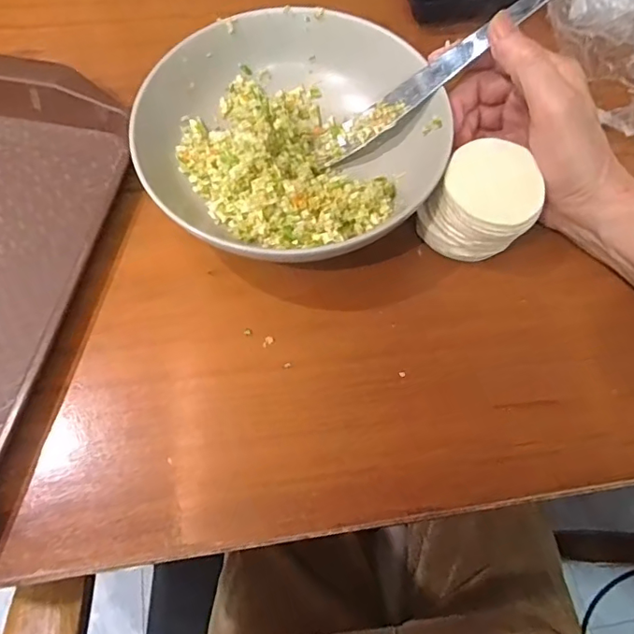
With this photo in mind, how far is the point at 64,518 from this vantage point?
28.8cm

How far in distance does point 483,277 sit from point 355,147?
12.5 cm

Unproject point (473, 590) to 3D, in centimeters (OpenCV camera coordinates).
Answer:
(15.5, 27.1, 52.7)

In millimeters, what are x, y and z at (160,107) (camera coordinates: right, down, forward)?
(-104, -139, 353)

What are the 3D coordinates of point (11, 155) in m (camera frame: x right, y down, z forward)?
(-0.222, -0.118, 0.388)

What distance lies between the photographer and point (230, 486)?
297 mm

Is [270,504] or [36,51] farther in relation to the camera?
[36,51]

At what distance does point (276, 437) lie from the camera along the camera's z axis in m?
0.306

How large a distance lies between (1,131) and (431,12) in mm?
368

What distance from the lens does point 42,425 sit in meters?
0.306

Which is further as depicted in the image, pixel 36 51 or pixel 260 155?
pixel 36 51

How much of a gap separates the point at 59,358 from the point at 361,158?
238mm

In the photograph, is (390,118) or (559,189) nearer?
(559,189)

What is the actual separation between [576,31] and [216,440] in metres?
0.389

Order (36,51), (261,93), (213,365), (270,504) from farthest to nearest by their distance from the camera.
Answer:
(36,51), (261,93), (213,365), (270,504)

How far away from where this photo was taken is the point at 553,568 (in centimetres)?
53.8

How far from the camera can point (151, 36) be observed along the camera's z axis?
1.527 ft

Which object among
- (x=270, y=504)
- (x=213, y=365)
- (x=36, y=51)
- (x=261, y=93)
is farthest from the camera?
(x=36, y=51)

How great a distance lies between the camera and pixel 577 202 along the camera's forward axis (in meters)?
0.316

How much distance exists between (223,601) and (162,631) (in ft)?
0.409

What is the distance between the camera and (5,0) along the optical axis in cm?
46.9

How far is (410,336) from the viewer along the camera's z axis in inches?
12.97

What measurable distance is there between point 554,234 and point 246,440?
238mm
